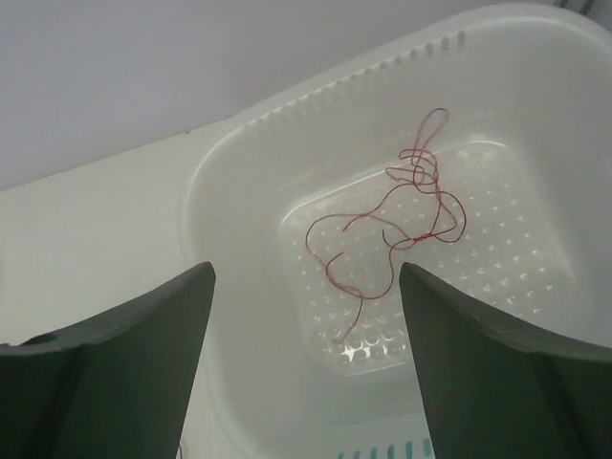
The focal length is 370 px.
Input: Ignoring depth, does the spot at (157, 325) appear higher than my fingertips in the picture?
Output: No.
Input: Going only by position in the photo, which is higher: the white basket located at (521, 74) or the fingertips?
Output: The white basket located at (521, 74).
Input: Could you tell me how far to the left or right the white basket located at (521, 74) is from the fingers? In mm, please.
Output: 201 mm right.
